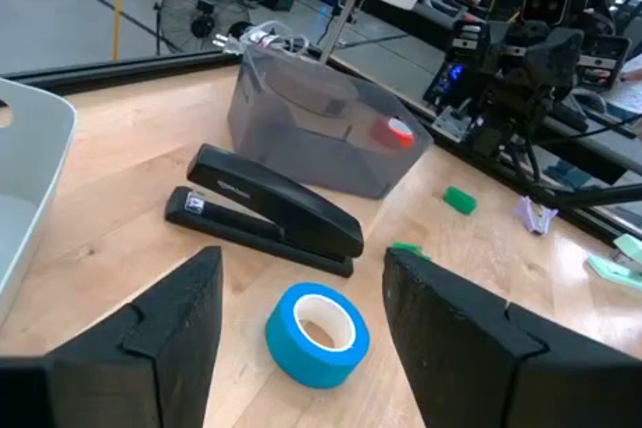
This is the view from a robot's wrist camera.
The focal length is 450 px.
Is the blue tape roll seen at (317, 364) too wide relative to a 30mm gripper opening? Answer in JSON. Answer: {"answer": true}
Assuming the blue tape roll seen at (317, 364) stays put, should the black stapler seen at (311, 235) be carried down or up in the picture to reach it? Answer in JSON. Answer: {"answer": "down"}
